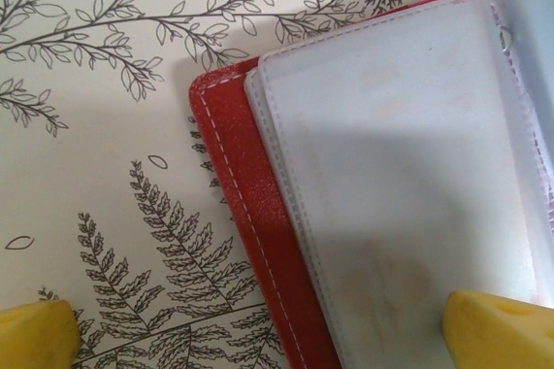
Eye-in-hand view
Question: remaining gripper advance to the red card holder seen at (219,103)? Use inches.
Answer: 0.6 inches

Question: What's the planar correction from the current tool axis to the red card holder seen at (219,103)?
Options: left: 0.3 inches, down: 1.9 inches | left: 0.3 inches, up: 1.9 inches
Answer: left: 0.3 inches, up: 1.9 inches

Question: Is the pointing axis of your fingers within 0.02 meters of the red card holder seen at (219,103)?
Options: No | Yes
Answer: No

